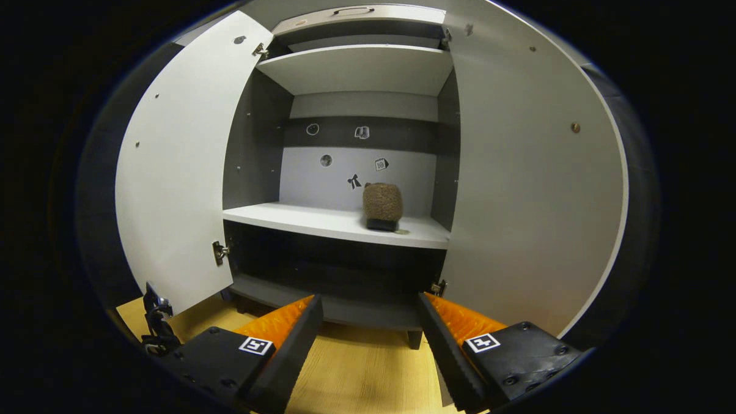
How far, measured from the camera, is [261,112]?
423 millimetres

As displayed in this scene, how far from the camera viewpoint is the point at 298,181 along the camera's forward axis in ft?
1.959

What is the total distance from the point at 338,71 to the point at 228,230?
55.0cm

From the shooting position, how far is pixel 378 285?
474 mm

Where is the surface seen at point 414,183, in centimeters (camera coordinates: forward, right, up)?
(55.5, 13.7, 8.0)

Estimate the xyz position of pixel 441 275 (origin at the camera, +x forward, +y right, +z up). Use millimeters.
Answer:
(299, 127, -133)

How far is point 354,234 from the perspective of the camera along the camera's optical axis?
32.1 cm

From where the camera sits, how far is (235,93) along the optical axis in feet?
0.965

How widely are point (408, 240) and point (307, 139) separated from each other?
19.06 inches

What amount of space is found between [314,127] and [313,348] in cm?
71.0

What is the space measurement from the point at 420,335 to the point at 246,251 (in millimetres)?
496

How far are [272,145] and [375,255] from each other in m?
0.503

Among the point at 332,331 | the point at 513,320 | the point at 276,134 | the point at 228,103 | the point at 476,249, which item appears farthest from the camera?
the point at 276,134

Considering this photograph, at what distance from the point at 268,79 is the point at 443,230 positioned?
0.657 metres

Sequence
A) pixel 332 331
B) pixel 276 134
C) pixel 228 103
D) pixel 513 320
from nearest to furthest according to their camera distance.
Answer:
pixel 513 320 < pixel 228 103 < pixel 332 331 < pixel 276 134

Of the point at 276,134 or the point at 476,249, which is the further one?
the point at 276,134

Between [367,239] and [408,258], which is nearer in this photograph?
[367,239]

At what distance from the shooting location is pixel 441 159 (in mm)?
470

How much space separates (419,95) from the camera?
52.0 centimetres

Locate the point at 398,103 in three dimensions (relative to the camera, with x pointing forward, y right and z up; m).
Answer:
(0.531, 0.097, 0.374)

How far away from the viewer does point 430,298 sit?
0.130 metres

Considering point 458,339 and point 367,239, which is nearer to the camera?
point 458,339

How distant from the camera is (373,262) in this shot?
0.587 m
